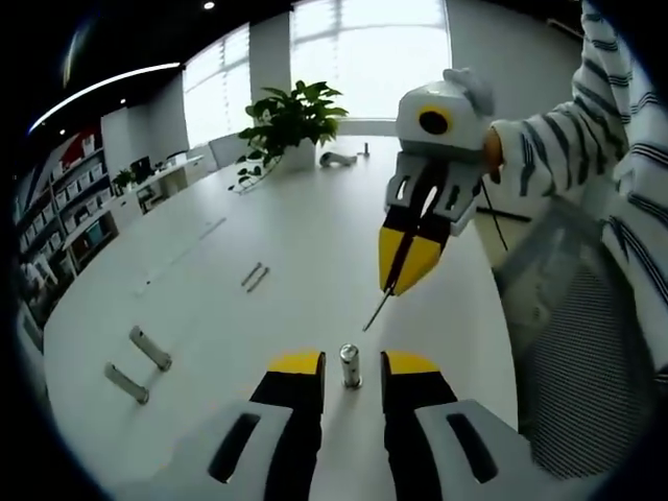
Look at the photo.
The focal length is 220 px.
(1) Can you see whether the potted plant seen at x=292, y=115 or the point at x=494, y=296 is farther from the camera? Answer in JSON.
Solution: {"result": "potted plant seen at x=292, y=115"}
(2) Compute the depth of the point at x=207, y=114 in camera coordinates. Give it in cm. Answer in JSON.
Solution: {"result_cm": 244.6}
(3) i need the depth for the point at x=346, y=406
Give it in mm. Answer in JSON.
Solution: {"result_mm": 162}
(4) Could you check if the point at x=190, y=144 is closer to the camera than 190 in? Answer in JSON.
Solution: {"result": true}
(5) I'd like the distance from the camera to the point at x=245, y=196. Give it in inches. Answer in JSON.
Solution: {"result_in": 23.5}
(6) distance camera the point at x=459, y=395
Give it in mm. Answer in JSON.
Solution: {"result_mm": 158}
